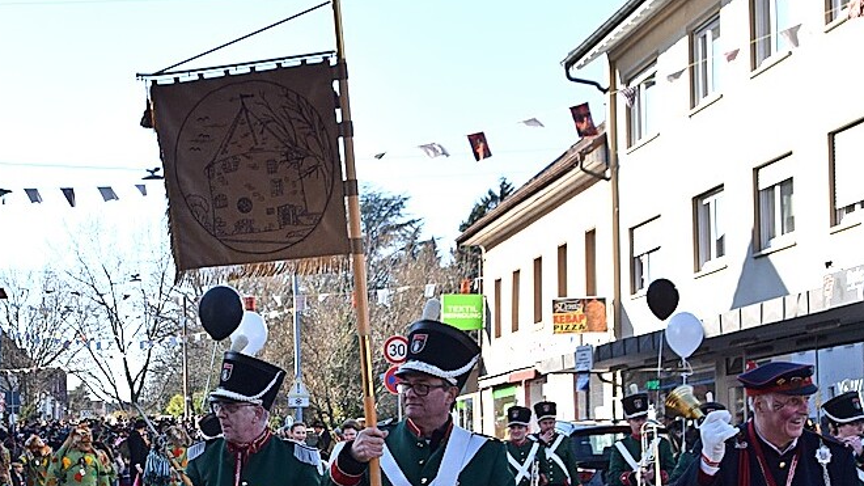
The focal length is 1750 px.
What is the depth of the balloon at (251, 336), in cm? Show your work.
Opposite edges: (249, 310), (249, 356)
Real size ≈ 23.0 cm
Size in the image = 356 - 310 = 46 px
Depth = focal length · real size / size in the image = 1750 · 23.0 / 46 = 875.0 cm
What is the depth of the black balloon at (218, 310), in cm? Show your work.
Opposite edges: (219, 285), (219, 341)
Real size ≈ 34.8 cm
Size in the image = 341 - 285 = 56 px
Depth = focal length · real size / size in the image = 1750 · 34.8 / 56 = 1087.5 cm
